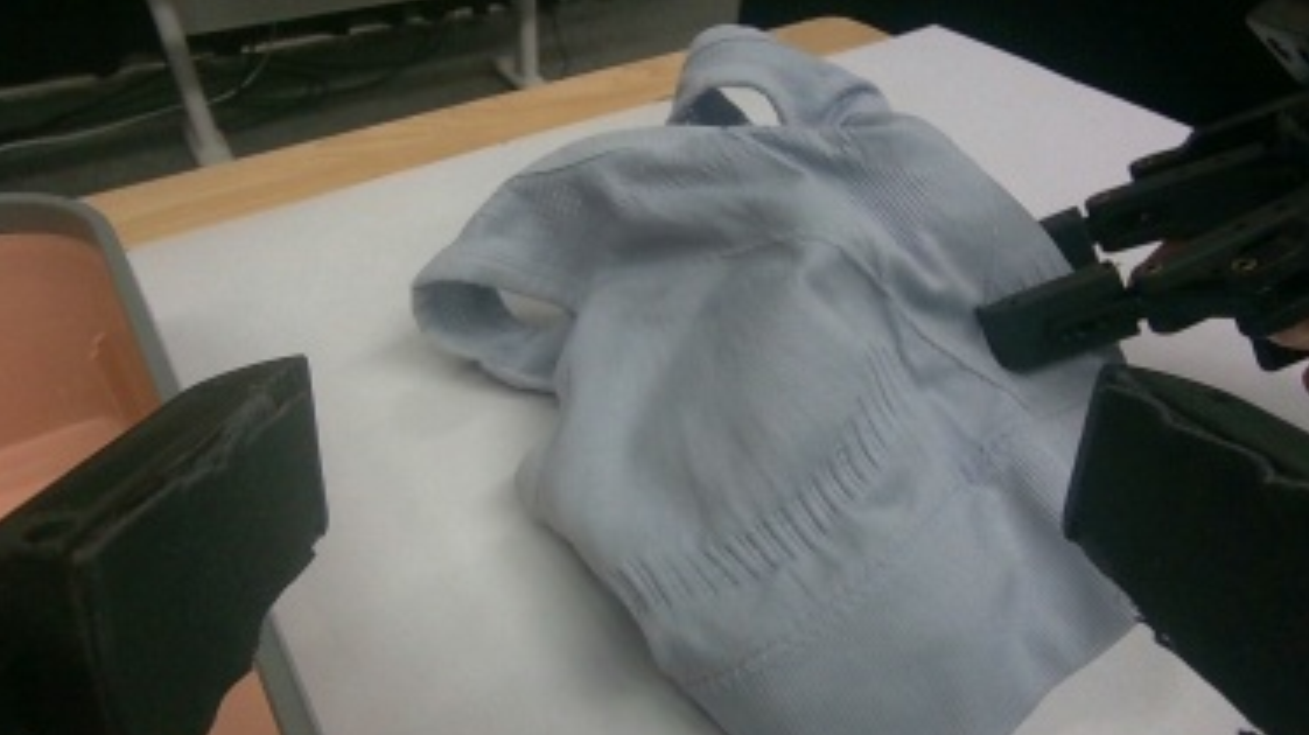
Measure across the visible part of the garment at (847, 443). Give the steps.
Physical size: about 21.4 cm
Edges: (595, 136), (1048, 688)
Apparent size = sqrt((1048 - 595)^2 + (688 - 136)^2) = 714 px
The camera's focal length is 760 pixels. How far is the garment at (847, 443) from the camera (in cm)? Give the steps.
Depth = focal length * physical size / apparent size = 760 * 21.4 / 714 = 22.8 cm
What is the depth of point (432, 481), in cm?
26.5
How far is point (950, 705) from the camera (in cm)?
19.2
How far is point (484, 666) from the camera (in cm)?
21.8
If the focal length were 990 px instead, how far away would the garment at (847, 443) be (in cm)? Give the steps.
Depth = focal length * physical size / apparent size = 990 * 21.4 / 714 = 29.7 cm
